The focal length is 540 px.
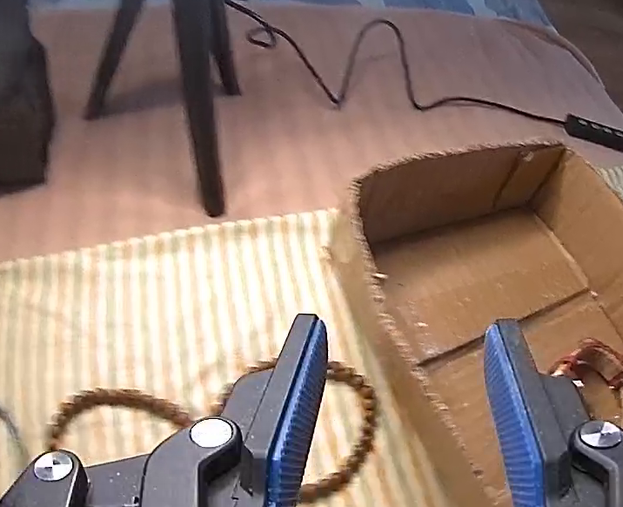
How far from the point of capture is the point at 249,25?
1.486ft

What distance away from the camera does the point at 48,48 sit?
0.40 meters

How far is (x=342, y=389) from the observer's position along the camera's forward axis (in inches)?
10.52

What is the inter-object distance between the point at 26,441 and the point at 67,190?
0.16 m

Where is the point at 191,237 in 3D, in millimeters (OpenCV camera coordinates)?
(-69, -8, 305)

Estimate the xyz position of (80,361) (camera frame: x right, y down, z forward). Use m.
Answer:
(-0.119, 0.056, 0.253)

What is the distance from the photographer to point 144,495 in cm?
7.0

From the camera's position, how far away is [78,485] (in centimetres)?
7.4

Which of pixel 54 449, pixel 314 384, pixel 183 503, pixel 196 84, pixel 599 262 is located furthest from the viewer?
pixel 599 262

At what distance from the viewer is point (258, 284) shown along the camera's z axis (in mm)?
296

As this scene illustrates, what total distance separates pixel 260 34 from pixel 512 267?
0.29 meters

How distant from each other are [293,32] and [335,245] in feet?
0.83

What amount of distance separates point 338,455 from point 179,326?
10.2 centimetres

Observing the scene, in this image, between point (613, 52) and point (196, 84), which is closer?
point (196, 84)

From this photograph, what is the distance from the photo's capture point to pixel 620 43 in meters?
1.36

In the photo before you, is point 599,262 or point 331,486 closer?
point 331,486

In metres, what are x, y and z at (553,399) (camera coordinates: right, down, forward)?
(0.042, 0.027, 0.087)

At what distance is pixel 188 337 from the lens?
0.27 meters

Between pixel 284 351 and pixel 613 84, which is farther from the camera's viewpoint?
pixel 613 84

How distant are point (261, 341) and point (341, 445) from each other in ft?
0.22

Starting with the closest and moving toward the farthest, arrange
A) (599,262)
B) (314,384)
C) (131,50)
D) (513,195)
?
(314,384) < (599,262) < (513,195) < (131,50)

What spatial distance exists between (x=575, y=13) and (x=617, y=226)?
4.905 feet

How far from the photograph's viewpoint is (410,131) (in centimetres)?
40.0
